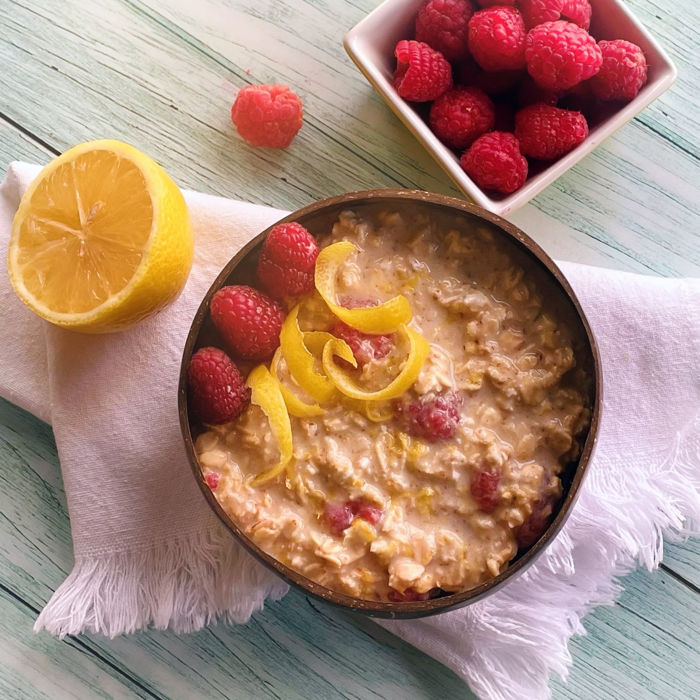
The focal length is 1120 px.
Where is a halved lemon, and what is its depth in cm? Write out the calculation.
Position in the image: (100, 239)
Edge pixels: (56, 324), (144, 155)
Apparent span = √((144 − 56)² + (324 − 155)²) = 191 px
Actual span ≈ 6.2 cm
Distance = focal length × actual span / apparent span = 1120 × 6.2 / 191 = 36.4 cm
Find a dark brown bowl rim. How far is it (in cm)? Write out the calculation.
Position in the image: (563, 507)
Edge pixels: (398, 189), (398, 616)
Apparent span = 616 − 189 = 427 px
Actual span ≈ 12.8 cm
Distance = focal length × actual span / apparent span = 1120 × 12.8 / 427 = 33.6 cm
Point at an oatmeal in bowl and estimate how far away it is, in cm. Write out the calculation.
Position in the image: (390, 401)
Edge pixels: (320, 205), (460, 604)
Apparent span = √((460 − 320)² + (604 − 205)²) = 423 px
Actual span ≈ 13.1 cm
Distance = focal length × actual span / apparent span = 1120 × 13.1 / 423 = 34.7 cm
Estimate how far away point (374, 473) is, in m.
0.34
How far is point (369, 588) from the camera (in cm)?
34.0
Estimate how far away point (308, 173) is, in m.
0.41
